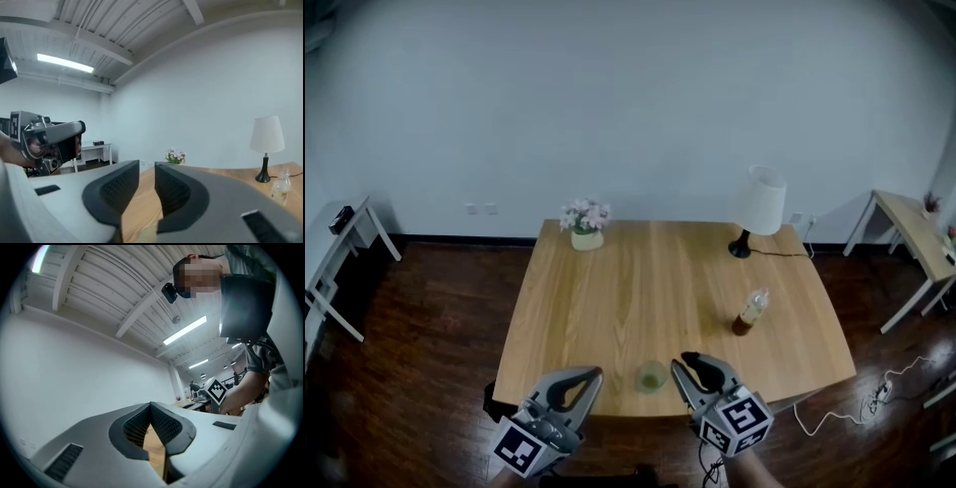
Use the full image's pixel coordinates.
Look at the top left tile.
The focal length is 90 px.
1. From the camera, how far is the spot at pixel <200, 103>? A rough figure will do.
108 centimetres
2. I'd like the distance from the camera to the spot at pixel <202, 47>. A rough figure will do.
93 centimetres
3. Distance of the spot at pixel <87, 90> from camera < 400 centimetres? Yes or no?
yes
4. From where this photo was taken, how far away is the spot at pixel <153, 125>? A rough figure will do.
160 centimetres
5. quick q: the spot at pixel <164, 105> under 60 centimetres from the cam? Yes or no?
no
